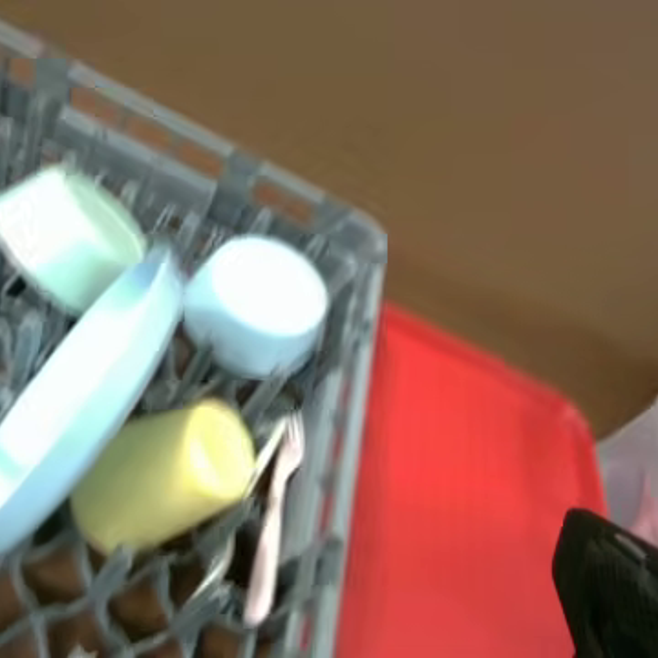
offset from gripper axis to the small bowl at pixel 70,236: Left 12.9 cm and down 4.0 cm
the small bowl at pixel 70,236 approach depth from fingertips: 29.6 cm
